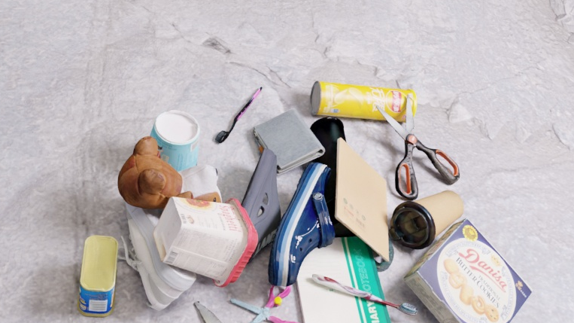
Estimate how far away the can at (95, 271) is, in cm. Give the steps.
Edges: (102, 235), (94, 316)
Real size across the line of sight ≈ 12.5 cm
Size in pixels = √((102 - 94)² + (316 - 235)²) = 81 px
Focal length ≈ 690 px
Depth = focal length · real size / size in pixels = 690 · 12.5 / 81 = 106.5 cm
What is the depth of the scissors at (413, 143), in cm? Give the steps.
Edges: (381, 105), (405, 199)
Real size across the line of sight ≈ 19.3 cm
Size in pixels = √((405 - 381)² + (199 - 105)²) = 97 px
Depth = focal length · real size / size in pixels = 690 · 19.3 / 97 = 137.3 cm
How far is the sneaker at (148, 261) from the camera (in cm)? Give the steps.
Edges: (124, 205), (182, 294)
Real size across the line of sight ≈ 17.1 cm
Size in pixels = √((182 - 124)² + (294 - 205)²) = 106 px
Depth = focal length · real size / size in pixels = 690 · 17.1 / 106 = 111.3 cm
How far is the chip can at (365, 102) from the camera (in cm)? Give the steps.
Edges: (310, 97), (417, 107)
Real size across the line of sight ≈ 22.3 cm
Size in pixels = √((417 - 310)² + (107 - 97)²) = 107 px
Depth = focal length · real size / size in pixels = 690 · 22.3 / 107 = 143.8 cm
